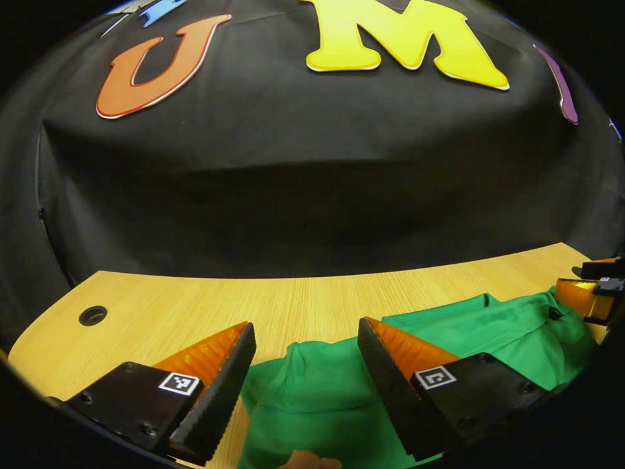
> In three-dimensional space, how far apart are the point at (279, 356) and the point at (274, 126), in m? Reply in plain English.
Measured in 3D, the distance from the point at (279, 356) to the point at (274, 126) is 0.297 m.
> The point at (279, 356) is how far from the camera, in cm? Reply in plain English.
From the viewpoint of this photo, the point at (279, 356) is 16.3 cm away.
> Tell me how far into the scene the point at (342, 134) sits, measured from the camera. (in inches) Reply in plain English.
Measured from the camera, the point at (342, 134) is 9.3 in away.
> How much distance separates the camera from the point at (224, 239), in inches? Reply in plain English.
Relative to the camera, the point at (224, 239) sits at a depth of 11.9 in.
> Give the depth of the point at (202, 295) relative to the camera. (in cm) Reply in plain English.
The camera is separated from the point at (202, 295) by 25.2 cm.
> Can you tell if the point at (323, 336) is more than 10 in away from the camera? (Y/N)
N
